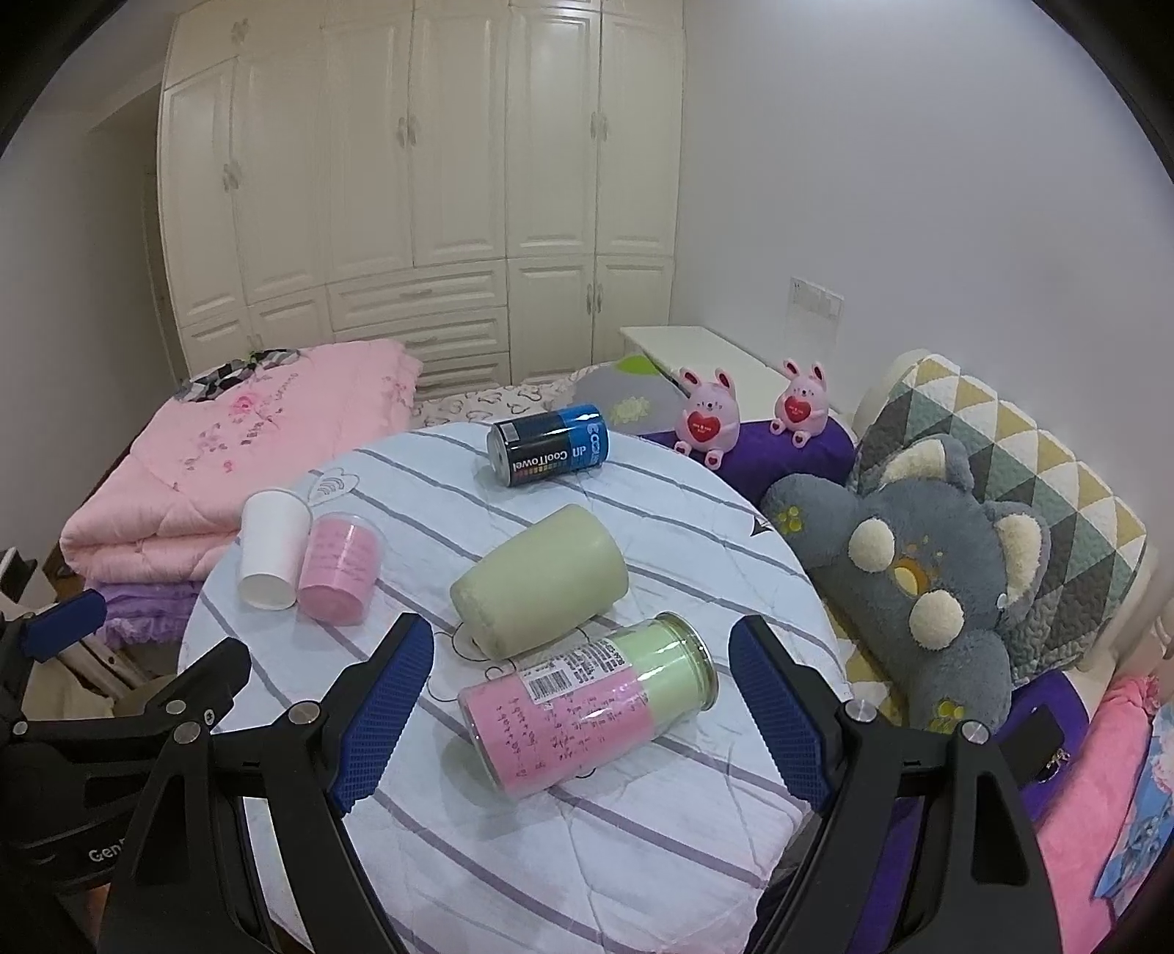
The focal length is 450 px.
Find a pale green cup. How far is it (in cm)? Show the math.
Position in the image: (541, 580)
Endpoints: (503, 542), (562, 638)
Apparent span = sqrt((562 - 503)**2 + (638 - 542)**2) = 113 px
True span ~ 7.4 cm
Distance from the camera = focal length * true span / apparent span = 450 * 7.4 / 113 = 29.5 cm
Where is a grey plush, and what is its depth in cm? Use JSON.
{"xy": [925, 580], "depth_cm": 54.8}
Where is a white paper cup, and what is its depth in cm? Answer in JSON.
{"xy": [274, 547], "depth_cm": 29.7}
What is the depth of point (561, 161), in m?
1.503
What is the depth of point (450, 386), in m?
1.964
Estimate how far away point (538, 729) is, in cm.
19.4
